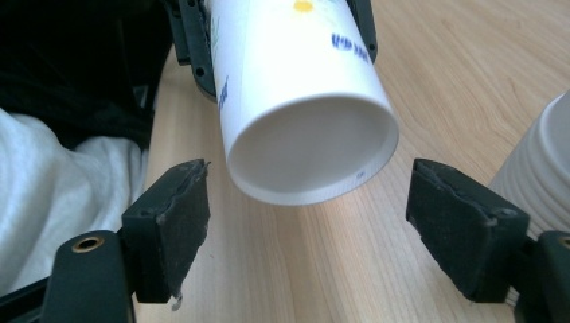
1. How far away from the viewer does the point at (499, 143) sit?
23 cm.
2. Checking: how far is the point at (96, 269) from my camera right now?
6 cm.
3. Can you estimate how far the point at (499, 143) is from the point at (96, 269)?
27 cm.
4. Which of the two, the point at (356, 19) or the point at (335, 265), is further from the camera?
The point at (335, 265).
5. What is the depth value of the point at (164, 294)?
7 cm.
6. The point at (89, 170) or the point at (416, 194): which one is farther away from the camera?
The point at (89, 170).
